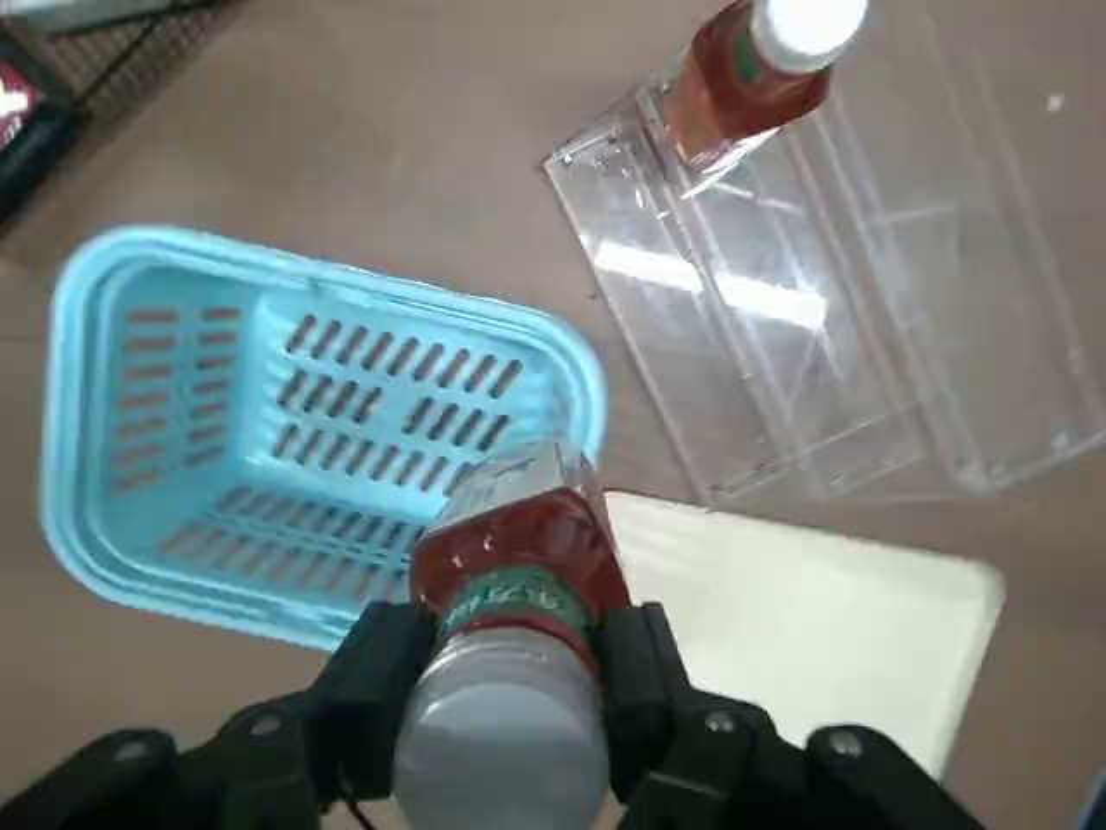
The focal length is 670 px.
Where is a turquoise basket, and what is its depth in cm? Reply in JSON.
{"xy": [266, 415], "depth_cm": 57.0}
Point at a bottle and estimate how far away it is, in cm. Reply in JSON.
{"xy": [757, 64], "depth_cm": 28.3}
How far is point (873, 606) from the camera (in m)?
0.591
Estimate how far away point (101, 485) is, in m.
0.424
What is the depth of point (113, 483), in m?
0.435
